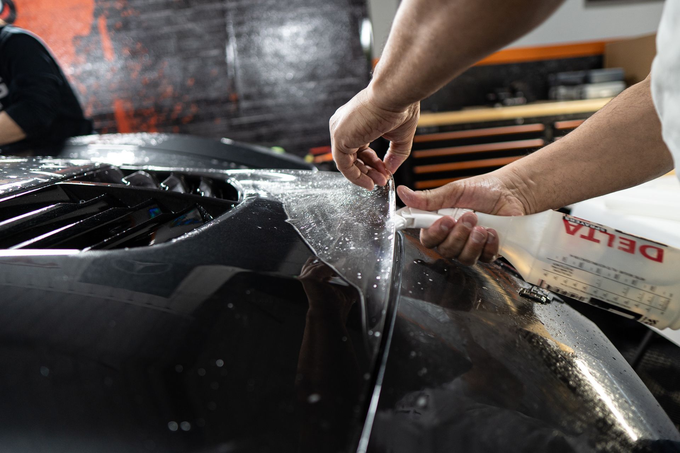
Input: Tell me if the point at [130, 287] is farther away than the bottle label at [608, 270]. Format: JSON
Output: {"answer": false}
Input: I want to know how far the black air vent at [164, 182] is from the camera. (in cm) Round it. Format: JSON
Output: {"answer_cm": 83}
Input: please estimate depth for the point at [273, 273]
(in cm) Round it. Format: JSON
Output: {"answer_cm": 52}
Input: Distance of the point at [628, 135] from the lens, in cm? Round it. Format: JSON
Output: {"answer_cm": 72}
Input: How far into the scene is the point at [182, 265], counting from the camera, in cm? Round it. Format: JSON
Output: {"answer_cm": 51}
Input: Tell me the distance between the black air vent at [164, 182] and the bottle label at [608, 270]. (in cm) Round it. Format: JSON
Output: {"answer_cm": 60}
